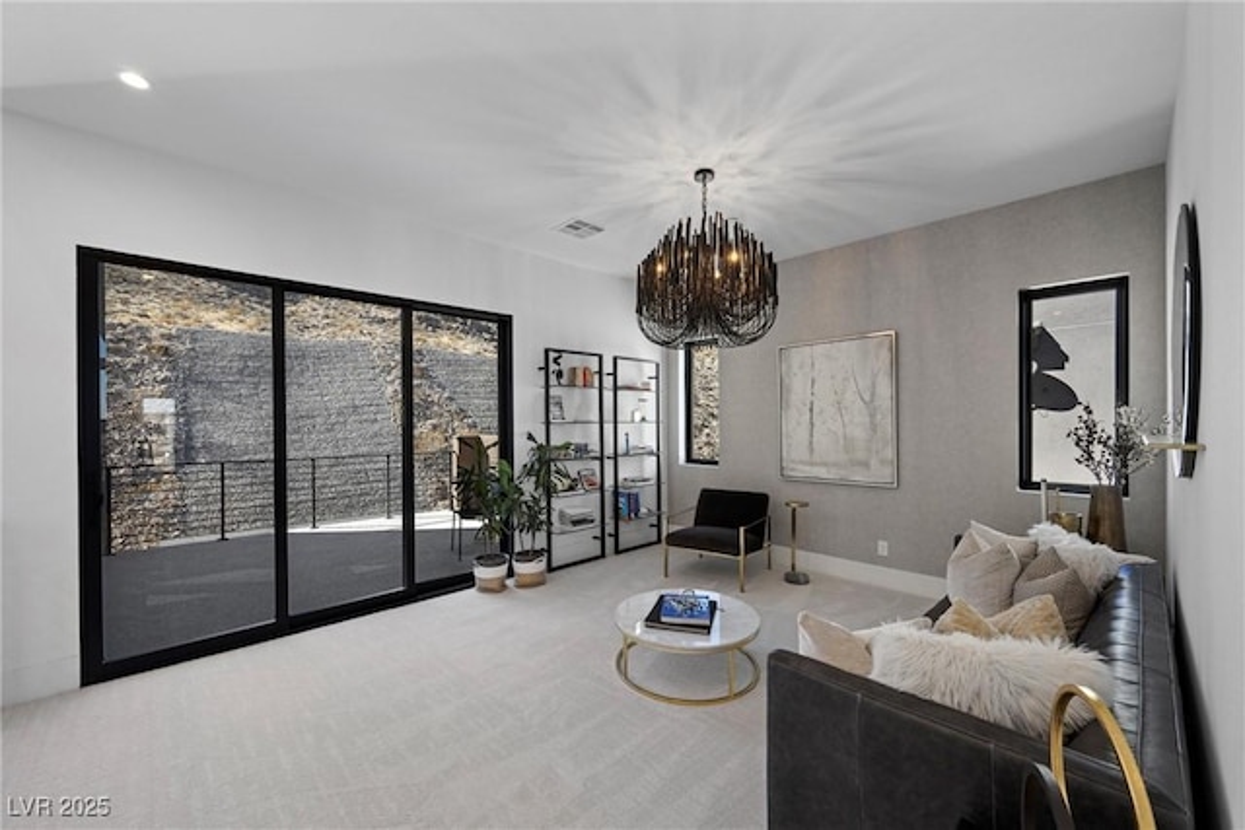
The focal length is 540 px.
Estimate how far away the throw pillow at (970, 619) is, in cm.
168.4
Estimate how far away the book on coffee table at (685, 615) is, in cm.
288.3
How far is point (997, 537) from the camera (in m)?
2.734
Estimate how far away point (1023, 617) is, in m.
1.661
